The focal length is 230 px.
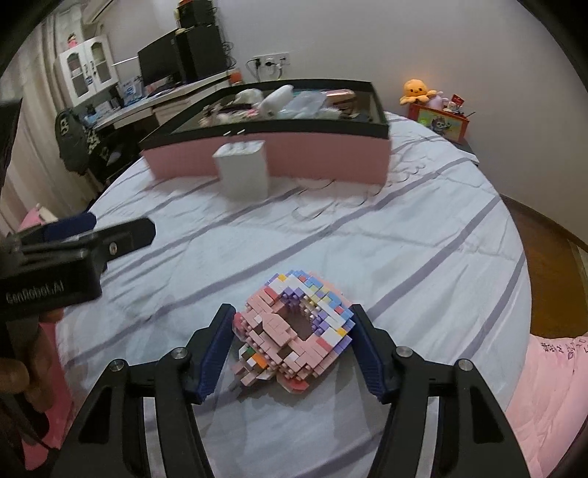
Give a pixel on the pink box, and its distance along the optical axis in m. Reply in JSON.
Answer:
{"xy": [330, 158], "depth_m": 0.185}

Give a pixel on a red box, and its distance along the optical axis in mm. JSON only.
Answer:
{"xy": [441, 121], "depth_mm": 823}

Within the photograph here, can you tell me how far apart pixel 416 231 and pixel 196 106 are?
36.2cm

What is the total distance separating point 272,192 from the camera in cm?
19.8

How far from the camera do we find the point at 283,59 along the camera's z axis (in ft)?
3.331

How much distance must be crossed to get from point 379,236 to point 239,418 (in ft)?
0.475

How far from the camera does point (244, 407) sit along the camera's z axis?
0.094m

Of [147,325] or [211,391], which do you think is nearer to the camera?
[211,391]

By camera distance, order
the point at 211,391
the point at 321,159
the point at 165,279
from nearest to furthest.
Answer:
the point at 211,391, the point at 165,279, the point at 321,159

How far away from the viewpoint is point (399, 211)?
16.4 centimetres

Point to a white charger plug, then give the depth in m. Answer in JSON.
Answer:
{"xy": [242, 168], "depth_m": 0.176}

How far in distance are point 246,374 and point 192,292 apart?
0.226 ft

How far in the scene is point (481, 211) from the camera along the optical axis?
0.508 feet

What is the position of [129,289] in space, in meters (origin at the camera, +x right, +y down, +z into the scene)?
(-0.127, 0.029, 0.146)

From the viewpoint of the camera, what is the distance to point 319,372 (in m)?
0.087

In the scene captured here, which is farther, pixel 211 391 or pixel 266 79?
pixel 266 79

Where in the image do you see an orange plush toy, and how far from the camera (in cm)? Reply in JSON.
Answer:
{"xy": [415, 90], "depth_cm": 79.2}

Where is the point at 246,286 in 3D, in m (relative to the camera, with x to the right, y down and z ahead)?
(-0.027, 0.022, 0.140)

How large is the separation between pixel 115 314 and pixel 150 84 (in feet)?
6.496

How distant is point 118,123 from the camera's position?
1.097m

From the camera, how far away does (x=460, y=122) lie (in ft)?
2.523
